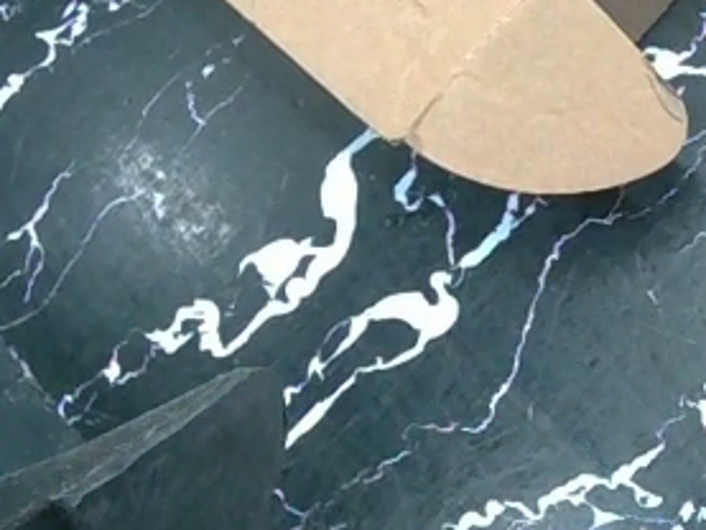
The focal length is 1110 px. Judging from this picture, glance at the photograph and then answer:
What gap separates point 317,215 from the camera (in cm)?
34.3

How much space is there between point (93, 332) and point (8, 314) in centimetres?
3.1

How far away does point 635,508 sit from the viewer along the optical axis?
28.4 centimetres

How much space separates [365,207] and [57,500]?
0.236 meters

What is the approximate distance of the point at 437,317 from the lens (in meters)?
0.320

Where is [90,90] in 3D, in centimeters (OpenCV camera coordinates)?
(-8.0, -5.6, 38.7)

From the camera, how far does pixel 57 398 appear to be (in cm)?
36.5

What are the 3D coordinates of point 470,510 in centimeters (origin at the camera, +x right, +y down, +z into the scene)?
(3.2, 6.7, 30.3)

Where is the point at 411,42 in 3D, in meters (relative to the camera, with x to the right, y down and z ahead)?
(0.015, -0.053, 0.270)

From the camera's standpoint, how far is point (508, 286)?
1.027ft

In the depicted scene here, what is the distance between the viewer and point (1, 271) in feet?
1.262

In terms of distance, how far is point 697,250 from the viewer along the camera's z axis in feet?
0.959

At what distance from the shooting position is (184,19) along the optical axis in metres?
0.379

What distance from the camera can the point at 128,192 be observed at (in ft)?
1.221

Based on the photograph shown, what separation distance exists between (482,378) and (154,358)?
103 mm

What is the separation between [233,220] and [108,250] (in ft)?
0.138

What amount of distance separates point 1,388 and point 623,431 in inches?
7.72
